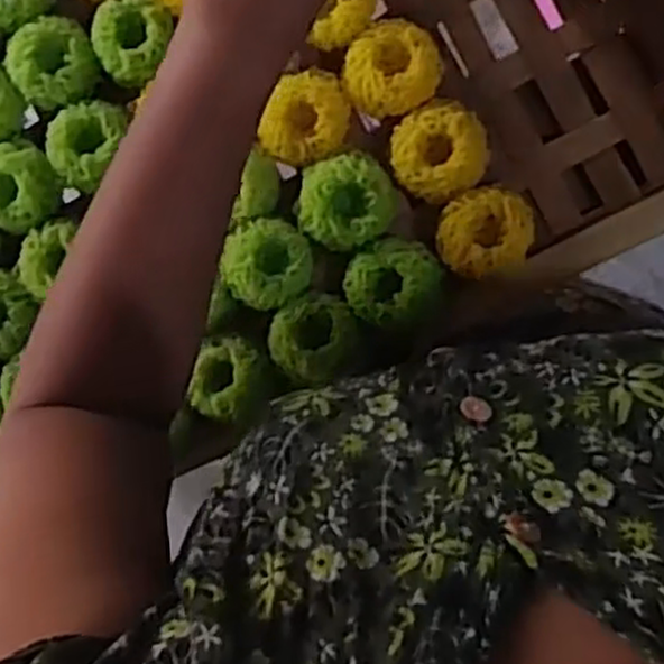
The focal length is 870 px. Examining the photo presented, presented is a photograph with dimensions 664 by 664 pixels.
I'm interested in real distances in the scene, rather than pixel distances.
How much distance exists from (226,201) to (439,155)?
13.2 centimetres

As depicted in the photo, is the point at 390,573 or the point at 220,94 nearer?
the point at 390,573

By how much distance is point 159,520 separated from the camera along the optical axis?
1.280ft

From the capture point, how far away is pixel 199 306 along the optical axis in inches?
16.47

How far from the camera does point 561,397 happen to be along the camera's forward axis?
1.159 feet

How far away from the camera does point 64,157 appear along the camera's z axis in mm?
481

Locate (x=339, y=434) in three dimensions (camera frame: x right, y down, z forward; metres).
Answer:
(0.003, 0.042, 0.355)

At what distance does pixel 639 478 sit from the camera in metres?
0.318

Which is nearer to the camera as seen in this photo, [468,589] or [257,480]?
[468,589]

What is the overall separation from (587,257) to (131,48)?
27.7cm

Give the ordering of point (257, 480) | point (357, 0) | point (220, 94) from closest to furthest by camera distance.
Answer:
point (257, 480) < point (220, 94) < point (357, 0)

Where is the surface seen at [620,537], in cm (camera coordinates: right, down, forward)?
(9.6, 6.8, 29.5)

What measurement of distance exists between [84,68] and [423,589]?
13.84 inches

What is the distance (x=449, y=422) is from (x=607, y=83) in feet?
0.783

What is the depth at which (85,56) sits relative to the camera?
48.3cm

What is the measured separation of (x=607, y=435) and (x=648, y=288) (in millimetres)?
1178

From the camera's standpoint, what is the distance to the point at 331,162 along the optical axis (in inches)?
18.39

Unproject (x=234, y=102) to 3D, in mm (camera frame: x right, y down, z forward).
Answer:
(-44, -104, 393)

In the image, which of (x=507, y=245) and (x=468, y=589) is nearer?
(x=468, y=589)

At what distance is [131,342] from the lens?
15.06 inches

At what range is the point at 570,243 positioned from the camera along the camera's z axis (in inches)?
19.28

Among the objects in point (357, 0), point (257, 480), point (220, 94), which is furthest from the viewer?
point (357, 0)

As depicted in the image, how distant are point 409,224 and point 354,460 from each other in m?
0.189
